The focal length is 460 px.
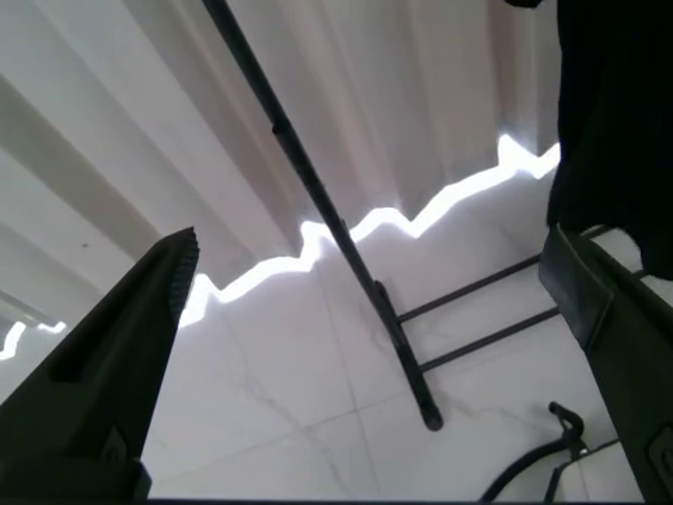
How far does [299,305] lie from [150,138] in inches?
22.60

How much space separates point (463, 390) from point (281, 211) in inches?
25.24

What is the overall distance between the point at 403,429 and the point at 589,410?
39.4cm

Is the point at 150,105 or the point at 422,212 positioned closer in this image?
the point at 150,105

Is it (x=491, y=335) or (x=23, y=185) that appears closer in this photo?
(x=23, y=185)

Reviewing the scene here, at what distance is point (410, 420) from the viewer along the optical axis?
104.3 centimetres

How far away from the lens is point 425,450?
1.000 meters

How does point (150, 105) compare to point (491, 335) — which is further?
point (491, 335)

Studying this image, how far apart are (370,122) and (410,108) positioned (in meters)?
0.101

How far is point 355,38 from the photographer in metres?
0.920

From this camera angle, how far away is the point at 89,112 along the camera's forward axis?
0.874 metres

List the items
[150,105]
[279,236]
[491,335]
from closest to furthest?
[150,105] → [491,335] → [279,236]

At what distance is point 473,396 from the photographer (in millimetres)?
1030

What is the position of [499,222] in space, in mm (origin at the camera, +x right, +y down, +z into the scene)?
(439, -80, 1223)

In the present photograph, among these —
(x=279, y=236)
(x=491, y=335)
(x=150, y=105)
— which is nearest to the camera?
(x=150, y=105)

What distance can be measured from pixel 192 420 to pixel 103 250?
0.496 metres

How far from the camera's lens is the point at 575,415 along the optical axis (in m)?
0.931

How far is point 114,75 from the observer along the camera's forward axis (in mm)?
839

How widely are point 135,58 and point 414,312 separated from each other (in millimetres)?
834

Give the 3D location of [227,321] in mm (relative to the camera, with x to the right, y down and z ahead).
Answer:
(-309, 200, 1304)

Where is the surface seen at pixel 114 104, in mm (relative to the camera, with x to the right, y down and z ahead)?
(-430, -287, 879)

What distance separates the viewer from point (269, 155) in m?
1.101

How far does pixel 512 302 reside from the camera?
3.666 feet
